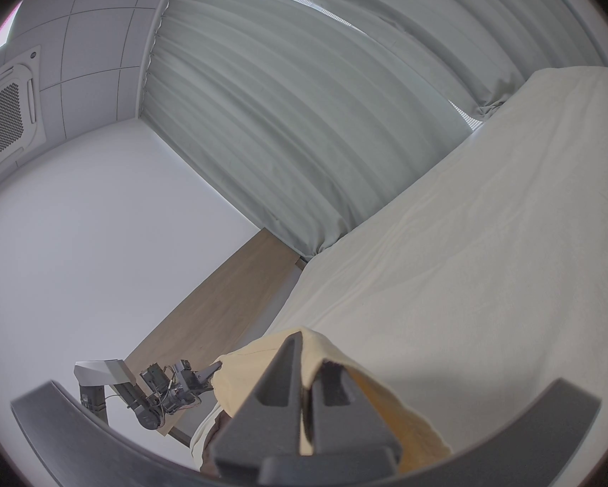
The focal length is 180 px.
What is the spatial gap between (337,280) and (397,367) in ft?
1.701

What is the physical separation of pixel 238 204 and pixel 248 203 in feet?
0.314

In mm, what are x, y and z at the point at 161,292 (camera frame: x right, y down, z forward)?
(-857, 302, 919)

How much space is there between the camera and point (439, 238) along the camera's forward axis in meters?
0.418

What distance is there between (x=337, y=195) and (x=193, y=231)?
3.492ft

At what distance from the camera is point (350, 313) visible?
52.3cm

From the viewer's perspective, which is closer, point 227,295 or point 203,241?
point 227,295

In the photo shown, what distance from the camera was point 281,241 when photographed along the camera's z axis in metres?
1.526

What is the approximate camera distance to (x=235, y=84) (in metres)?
0.916

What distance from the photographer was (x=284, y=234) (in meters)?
1.495

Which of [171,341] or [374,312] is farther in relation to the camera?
[171,341]

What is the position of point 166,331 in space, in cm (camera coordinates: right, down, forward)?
(-73.9, 47.4, 79.4)

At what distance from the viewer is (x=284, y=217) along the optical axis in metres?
1.416

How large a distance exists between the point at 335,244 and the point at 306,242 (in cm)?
26.3

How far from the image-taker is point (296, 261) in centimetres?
149.8

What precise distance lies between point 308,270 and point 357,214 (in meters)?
0.520

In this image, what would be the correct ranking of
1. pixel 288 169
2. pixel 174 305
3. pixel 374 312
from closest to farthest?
pixel 374 312 < pixel 174 305 < pixel 288 169

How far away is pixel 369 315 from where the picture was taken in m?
0.446

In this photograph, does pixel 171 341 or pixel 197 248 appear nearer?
pixel 171 341

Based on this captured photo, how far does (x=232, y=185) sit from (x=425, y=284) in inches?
57.95

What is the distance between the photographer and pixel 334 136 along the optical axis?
92.6cm

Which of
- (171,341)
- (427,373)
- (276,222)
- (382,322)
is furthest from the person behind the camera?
(276,222)

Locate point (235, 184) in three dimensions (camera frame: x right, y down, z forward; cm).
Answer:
(-55.7, -47.5, 140.8)
